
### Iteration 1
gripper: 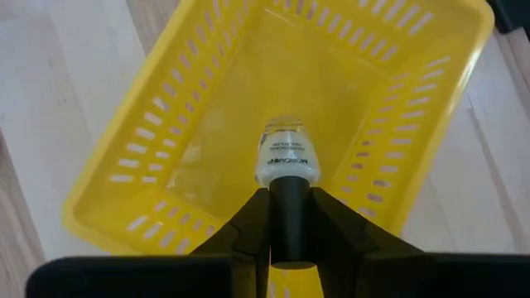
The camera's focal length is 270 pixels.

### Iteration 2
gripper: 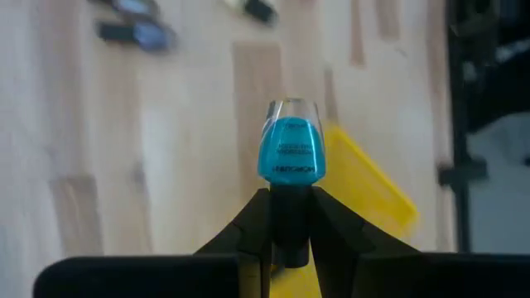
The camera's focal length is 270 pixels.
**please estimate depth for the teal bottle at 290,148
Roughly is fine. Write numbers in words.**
ten centimetres

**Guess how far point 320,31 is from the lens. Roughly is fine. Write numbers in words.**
twenty-seven centimetres

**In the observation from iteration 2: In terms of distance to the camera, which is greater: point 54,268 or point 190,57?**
point 190,57

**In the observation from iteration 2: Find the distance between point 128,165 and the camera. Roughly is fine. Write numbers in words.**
twenty-five centimetres

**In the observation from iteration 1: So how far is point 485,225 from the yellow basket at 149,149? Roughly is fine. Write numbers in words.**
twenty centimetres

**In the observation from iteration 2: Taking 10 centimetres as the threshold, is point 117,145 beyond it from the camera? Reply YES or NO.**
YES

